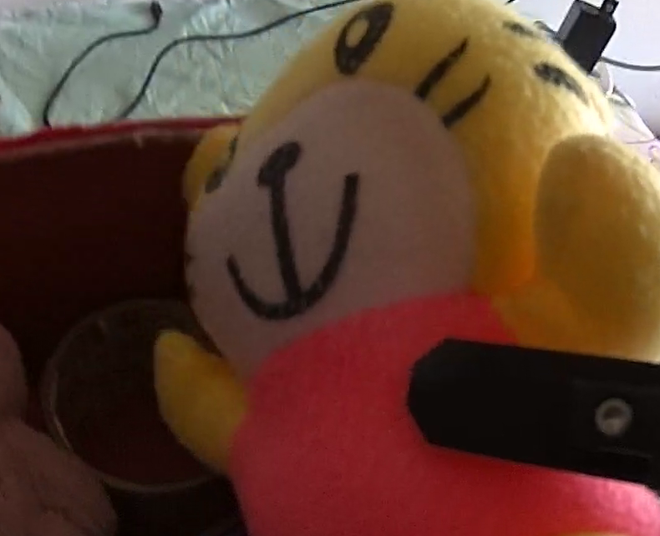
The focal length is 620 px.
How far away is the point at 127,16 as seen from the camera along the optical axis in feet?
1.701

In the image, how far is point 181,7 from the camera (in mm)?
544

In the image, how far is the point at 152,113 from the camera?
1.382 feet

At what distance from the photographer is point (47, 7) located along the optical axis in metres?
0.514

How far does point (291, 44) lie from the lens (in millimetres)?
528

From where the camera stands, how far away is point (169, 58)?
1.568ft

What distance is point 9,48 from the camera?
0.457m

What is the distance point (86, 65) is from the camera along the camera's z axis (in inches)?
17.85
